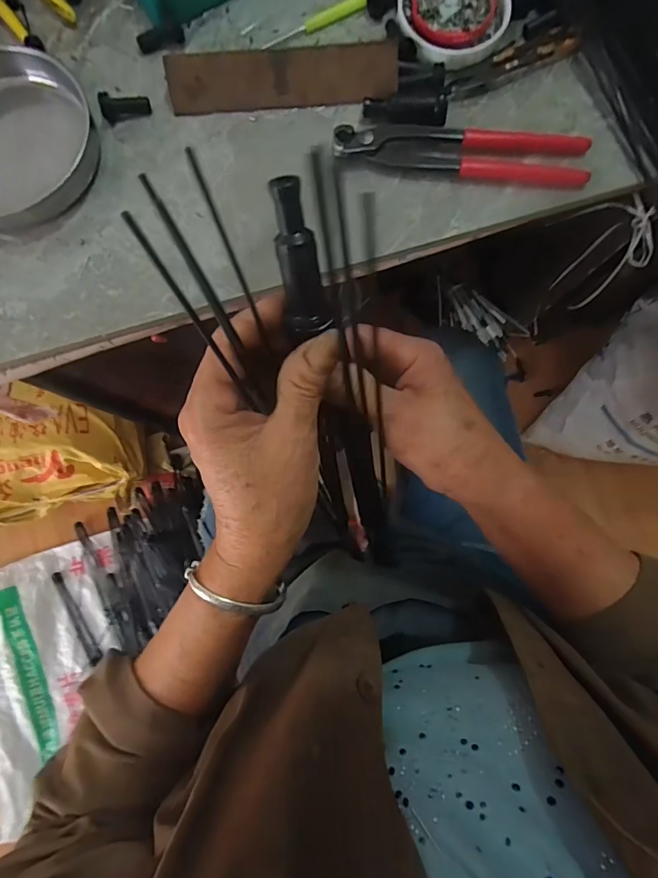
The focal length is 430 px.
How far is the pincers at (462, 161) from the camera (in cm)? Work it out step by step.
Endpoints: (333, 151), (588, 171)
Actual span ≈ 20.2 cm
Span in pixels = sqrt((588 - 333)^2 + (171 - 151)^2) = 256 px
Depth = focal length * actual span / span in pixels = 430 * 20.2 / 256 = 33.9 cm
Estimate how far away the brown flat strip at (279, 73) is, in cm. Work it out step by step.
Endpoints: (167, 85), (397, 71)
Actual span ≈ 18.3 cm
Span in pixels = sqrt((397 - 167)^2 + (85 - 71)^2) = 230 px
Depth = focal length * actual span / span in pixels = 430 * 18.3 / 230 = 34.2 cm
